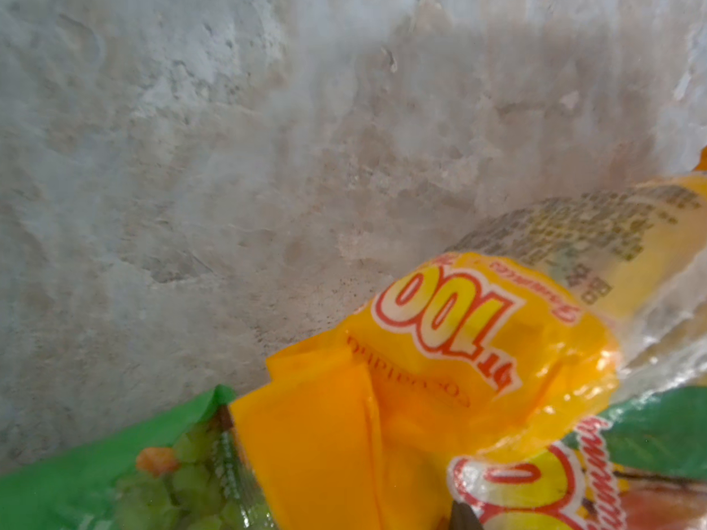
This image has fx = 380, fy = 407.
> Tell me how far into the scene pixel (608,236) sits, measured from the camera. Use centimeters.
approximately 7.8 centimeters
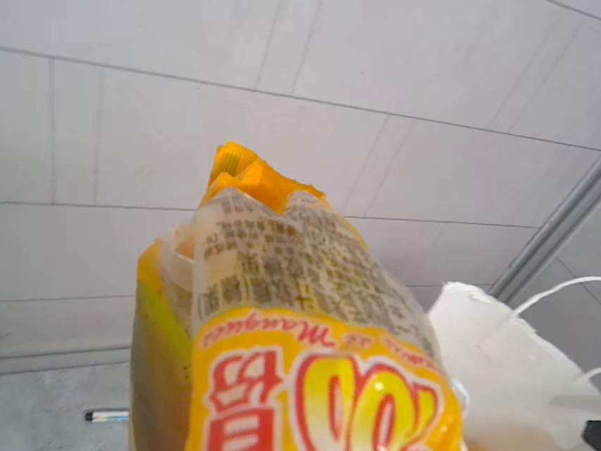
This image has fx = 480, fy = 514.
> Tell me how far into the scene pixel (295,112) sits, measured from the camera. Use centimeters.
approximately 51.7 centimeters
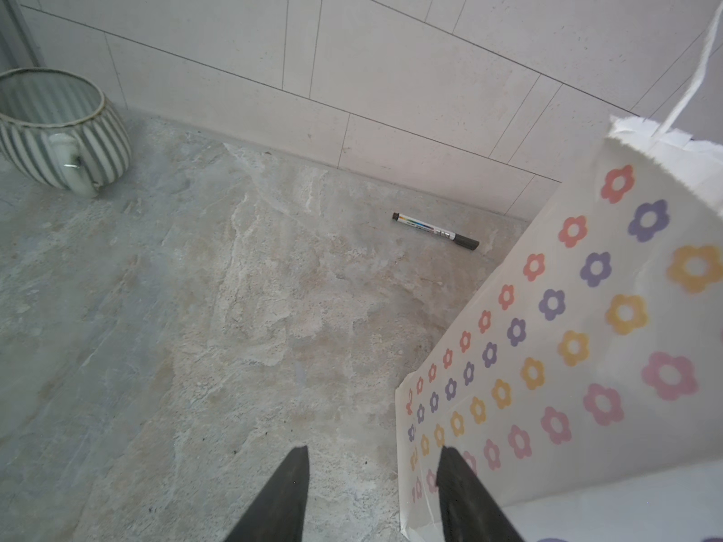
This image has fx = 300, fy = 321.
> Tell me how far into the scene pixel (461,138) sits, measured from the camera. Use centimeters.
approximately 49.7 centimeters
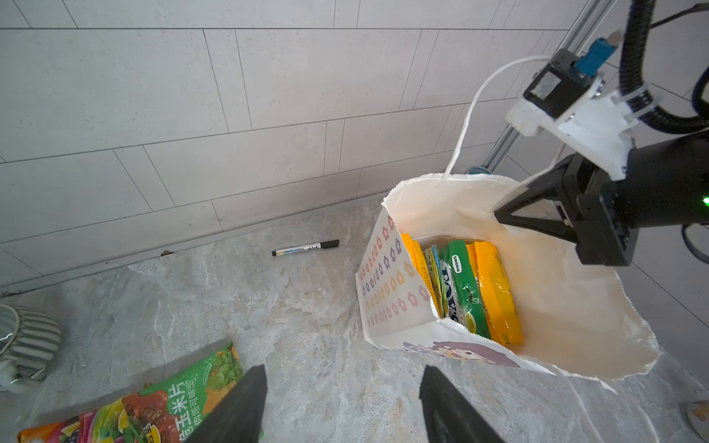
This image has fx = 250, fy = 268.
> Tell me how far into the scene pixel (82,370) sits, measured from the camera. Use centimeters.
approximately 36.2 centimeters
